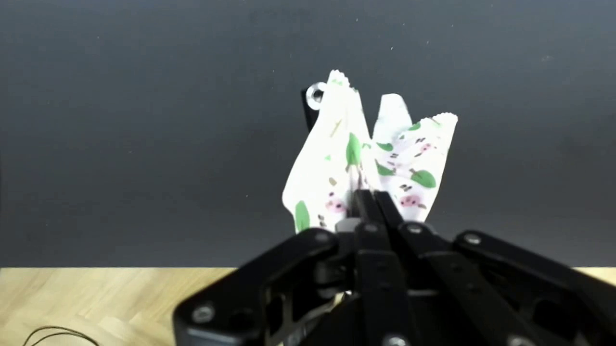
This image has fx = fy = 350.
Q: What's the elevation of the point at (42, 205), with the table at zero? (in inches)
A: 0.0 inches
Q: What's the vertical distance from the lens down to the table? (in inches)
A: 18.5 inches
